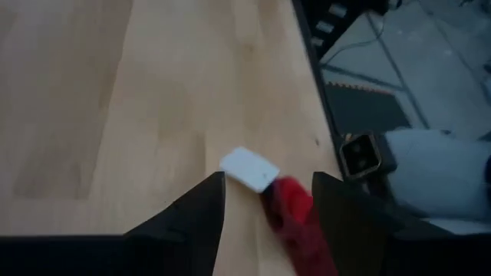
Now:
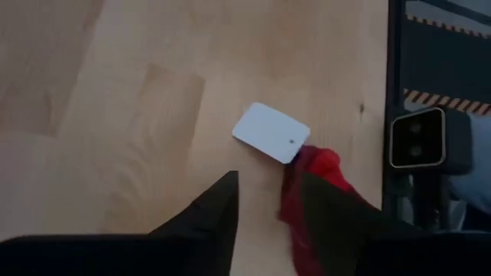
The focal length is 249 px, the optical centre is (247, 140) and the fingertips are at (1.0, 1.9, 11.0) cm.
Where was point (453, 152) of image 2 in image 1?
[384, 157]
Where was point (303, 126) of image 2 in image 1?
[273, 166]
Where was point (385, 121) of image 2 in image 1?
[335, 148]
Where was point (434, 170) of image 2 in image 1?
[377, 172]
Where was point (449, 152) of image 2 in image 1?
[382, 158]
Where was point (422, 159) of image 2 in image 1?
[366, 166]
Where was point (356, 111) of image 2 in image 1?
[314, 144]
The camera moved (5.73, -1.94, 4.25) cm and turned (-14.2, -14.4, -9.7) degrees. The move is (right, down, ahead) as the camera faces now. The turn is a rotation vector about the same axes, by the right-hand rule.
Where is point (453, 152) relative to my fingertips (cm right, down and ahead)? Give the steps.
In image 1: (384, 157)
Lens distortion: small
Without the rotation = (384, 157) rotated by (14.2, 14.4, 9.7) degrees = (481, 126)
Disparity in x = 481 - 453 = 28 px
Pixels from centre = 481 - 247 = 234 px
Depth = (focal length · move right - pixels from centre · move ahead) / disparity = (249 · 5.73 - 234 · 4.25) / 28 = (1426.77 - 994.5) / 28 = 432.27 / 28 = 15.4 cm
Right of the camera ≈ 12.9 cm
Down from the camera ≈ 0.7 cm
From the fingertips = (right, down, depth) - fingertips = (12.9, 0.7, 15.4) - (1.0, 1.9, 11.0) = (11.9, -1.2, 4.4) cm
Would the fingertips close on that exact spot? no
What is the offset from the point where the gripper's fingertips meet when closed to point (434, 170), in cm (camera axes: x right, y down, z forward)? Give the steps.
In image 1: (377, 172)
Lens distortion: small
Without the rotation = (377, 172) rotated by (14.2, 14.4, 9.7) degrees = (464, 141)
Disparity in x = 464 - 434 = 30 px
Pixels from centre = 464 - 247 = 217 px
Depth = (focal length · move right - pixels from centre · move ahead) / disparity = (249 · 5.73 - 217 · 4.25) / 30 = (1426.77 - 922.25) / 30 = 504.52 / 30 = 16.8 cm
Right of the camera ≈ 12.8 cm
Down from the camera ≈ 2.0 cm
From the fingertips = (right, down, depth) - fingertips = (12.8, 2.0, 16.8) - (1.0, 1.9, 11.0) = (11.8, 0.1, 5.8) cm
Would the fingertips close on that exact spot? no
